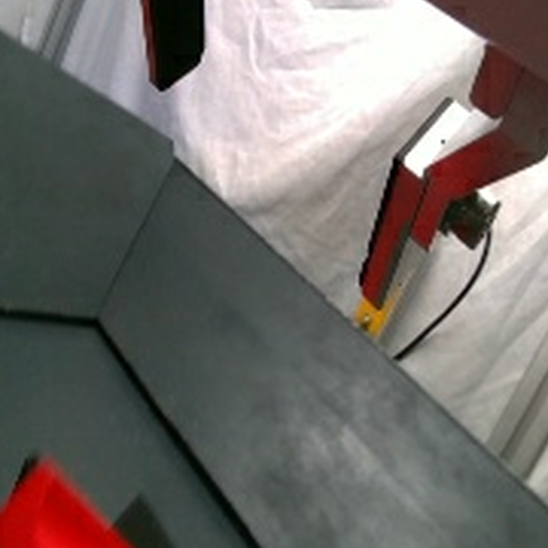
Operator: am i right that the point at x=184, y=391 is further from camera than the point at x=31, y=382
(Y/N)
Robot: Y.
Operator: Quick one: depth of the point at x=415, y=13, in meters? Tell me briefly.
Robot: Approximately 0.631 m.
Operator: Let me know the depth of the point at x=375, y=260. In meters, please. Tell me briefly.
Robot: Looks like 0.174 m.
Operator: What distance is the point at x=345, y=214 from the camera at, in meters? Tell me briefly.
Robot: I'd say 0.624 m.
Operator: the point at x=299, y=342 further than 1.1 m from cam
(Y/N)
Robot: N.
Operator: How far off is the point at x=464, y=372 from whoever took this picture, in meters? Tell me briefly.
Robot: 0.562 m, roughly.
